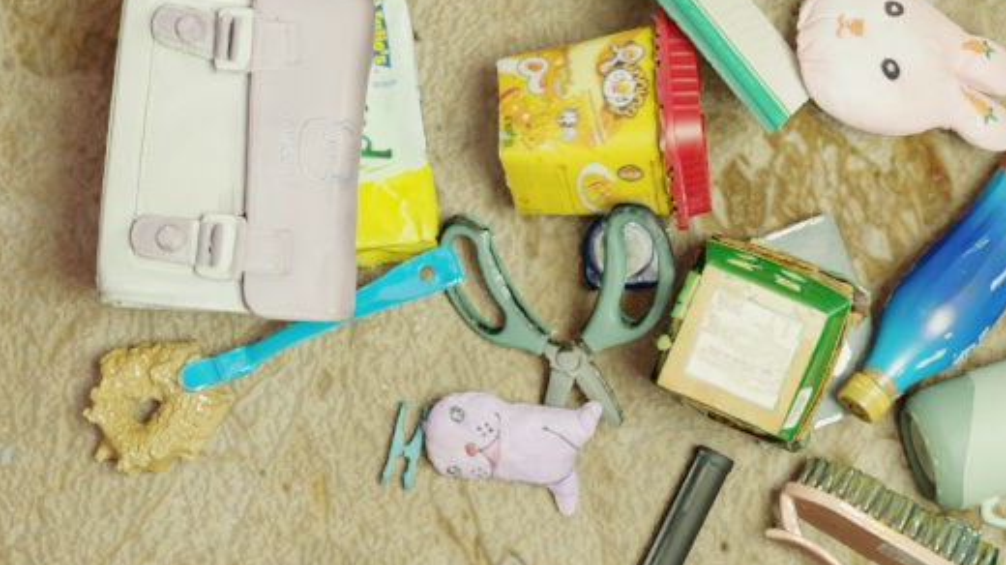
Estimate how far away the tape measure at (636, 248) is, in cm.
114.5
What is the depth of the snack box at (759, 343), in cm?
107.8
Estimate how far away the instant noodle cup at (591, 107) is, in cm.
110.3
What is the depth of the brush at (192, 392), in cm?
108.4
